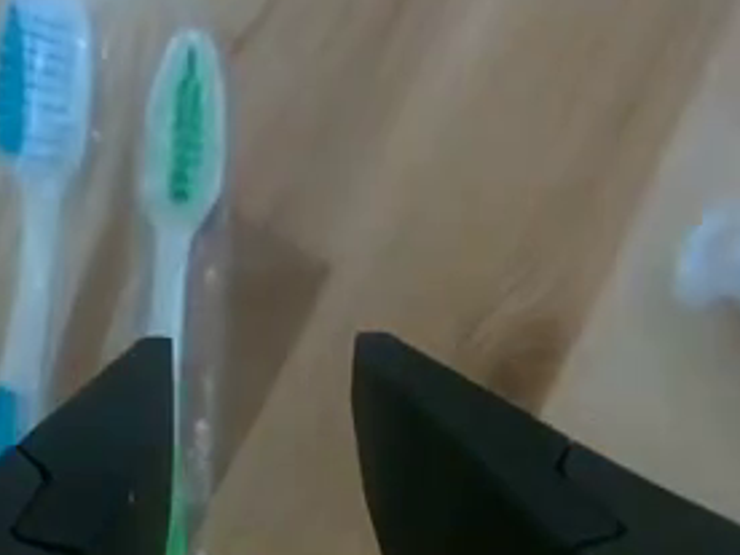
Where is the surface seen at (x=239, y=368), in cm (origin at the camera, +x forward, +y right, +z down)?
(14.5, -2.2, 1.5)

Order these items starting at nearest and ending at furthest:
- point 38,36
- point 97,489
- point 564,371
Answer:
1. point 97,489
2. point 38,36
3. point 564,371

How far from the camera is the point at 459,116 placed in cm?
15.6

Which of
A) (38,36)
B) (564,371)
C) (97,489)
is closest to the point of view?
(97,489)

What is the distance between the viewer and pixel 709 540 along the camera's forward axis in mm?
66

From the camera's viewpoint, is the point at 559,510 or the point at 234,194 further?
the point at 234,194

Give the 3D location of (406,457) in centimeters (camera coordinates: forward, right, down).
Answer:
(9.1, 0.3, 1.8)

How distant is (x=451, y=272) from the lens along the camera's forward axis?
15.5 cm

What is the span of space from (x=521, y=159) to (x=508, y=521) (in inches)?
3.81

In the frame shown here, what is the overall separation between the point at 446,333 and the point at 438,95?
41 mm

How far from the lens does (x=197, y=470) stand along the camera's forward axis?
0.142 metres

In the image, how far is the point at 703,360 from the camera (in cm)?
16.6

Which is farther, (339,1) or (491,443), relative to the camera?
(339,1)

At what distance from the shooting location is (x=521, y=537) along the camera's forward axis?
70mm

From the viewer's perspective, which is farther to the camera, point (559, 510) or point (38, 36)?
point (38, 36)

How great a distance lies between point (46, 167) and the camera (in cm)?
13.6

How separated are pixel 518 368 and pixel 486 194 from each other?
0.030 meters

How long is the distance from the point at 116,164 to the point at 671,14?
104mm

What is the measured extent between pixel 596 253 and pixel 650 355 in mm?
20

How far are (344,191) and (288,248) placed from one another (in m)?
0.014

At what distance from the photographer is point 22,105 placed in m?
0.131

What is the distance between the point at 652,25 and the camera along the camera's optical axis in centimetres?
16.6

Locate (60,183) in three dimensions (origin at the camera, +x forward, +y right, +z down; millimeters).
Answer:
(137, -51, -15)
